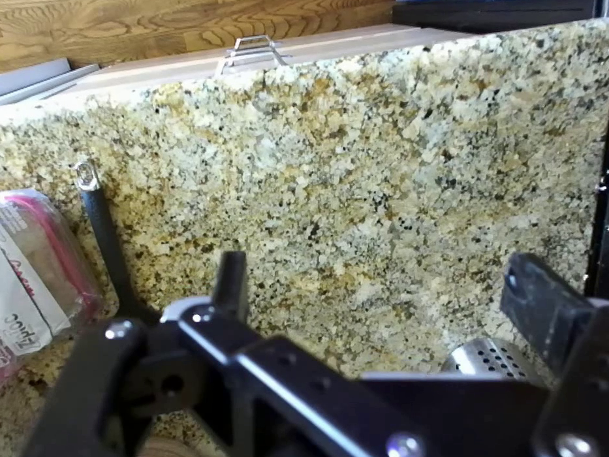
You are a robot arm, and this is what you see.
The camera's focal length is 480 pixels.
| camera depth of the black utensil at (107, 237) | 52.3 cm. |
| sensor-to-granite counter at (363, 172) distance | 54.6 cm. |
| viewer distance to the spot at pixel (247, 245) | 56.8 cm. |
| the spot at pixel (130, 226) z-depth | 53.9 cm. |
